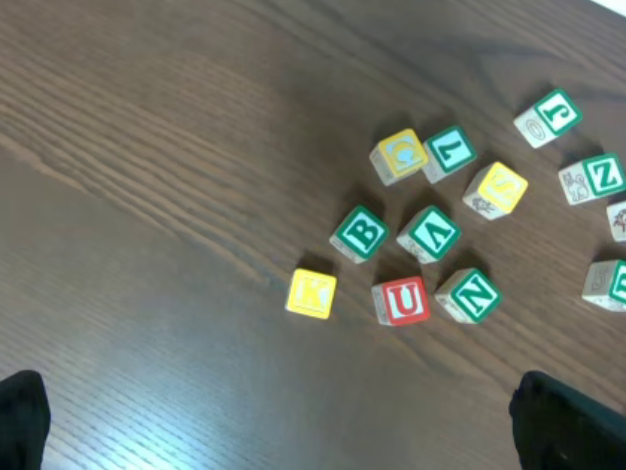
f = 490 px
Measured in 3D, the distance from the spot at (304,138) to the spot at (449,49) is 14.8 centimeters.
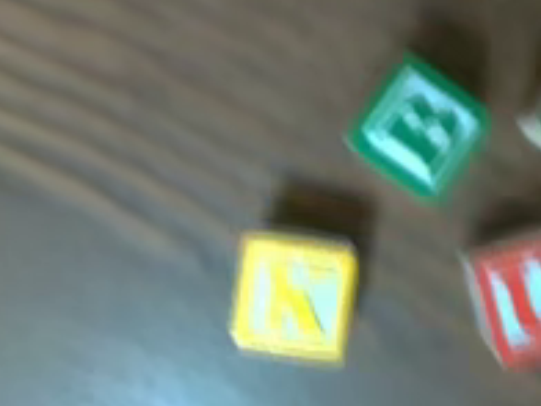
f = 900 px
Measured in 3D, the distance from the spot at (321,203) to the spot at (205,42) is 5.9 centimeters.
